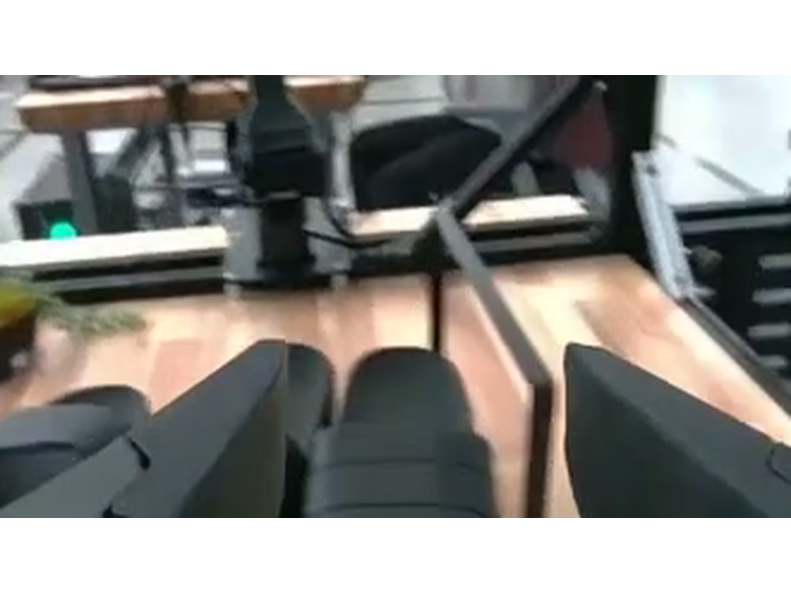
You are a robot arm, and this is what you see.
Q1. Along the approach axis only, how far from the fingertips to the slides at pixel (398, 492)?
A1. 8.0 inches more.

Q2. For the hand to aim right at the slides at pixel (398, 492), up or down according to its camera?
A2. Shift down.

